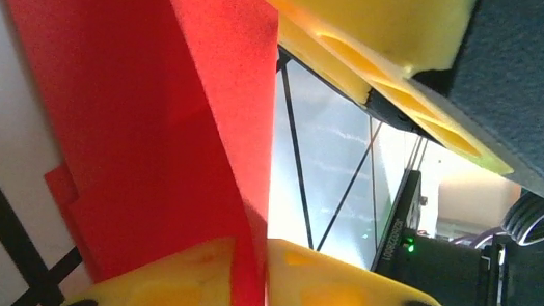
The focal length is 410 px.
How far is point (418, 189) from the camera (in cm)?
40.2
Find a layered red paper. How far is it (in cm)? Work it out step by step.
Position in the image: (151, 48)
Opposite edges: (51, 121), (274, 58)
Span in the image = √((274 − 51)² + (121 − 58)²) = 232 px
Real span ≈ 4.3 cm
Depth = focal length × real span / span in the image = 410 × 4.3 / 232 = 7.6 cm
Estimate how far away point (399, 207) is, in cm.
35.7
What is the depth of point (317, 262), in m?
0.08
